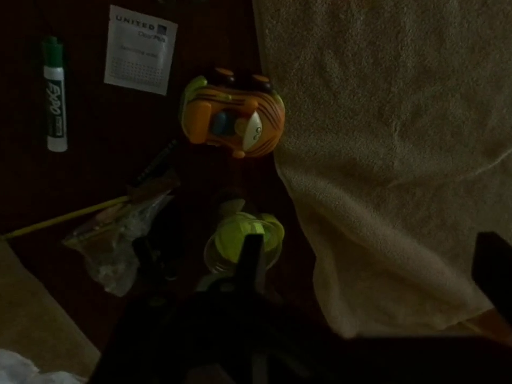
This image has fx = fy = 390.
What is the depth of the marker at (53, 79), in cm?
41.4
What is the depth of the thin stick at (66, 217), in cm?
46.3
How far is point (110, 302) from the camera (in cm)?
60.4
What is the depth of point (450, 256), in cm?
78.9
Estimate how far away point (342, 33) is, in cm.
46.4
